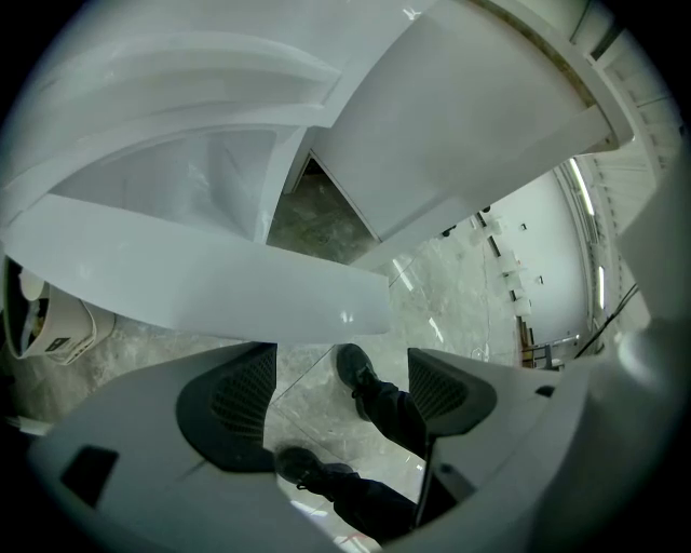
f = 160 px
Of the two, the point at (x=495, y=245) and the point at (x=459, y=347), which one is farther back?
the point at (x=495, y=245)
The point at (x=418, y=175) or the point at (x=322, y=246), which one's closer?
the point at (x=418, y=175)
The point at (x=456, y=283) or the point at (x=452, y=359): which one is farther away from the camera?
the point at (x=456, y=283)
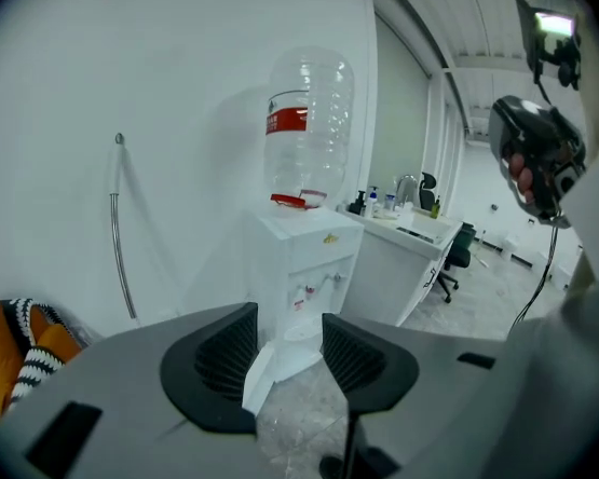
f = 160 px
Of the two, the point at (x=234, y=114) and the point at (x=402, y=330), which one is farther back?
the point at (x=234, y=114)
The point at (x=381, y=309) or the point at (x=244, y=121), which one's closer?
the point at (x=244, y=121)
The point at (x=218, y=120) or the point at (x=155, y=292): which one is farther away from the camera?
the point at (x=155, y=292)
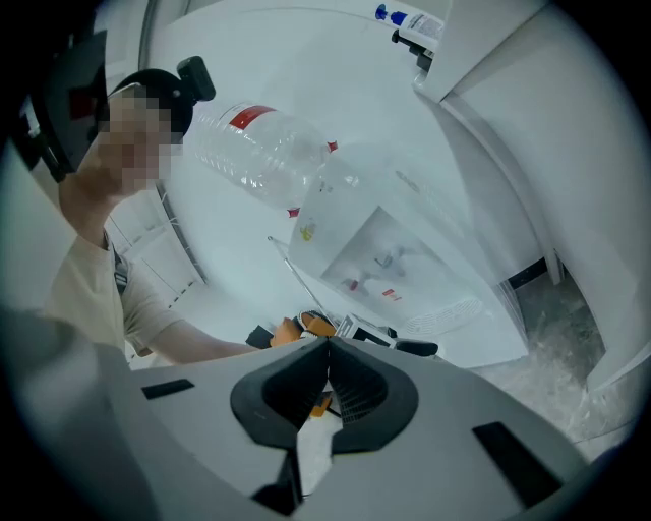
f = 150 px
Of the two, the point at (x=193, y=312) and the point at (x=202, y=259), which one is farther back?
the point at (x=193, y=312)
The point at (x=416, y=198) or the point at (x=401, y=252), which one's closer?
the point at (x=416, y=198)
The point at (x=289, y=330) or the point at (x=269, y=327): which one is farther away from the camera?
the point at (x=269, y=327)
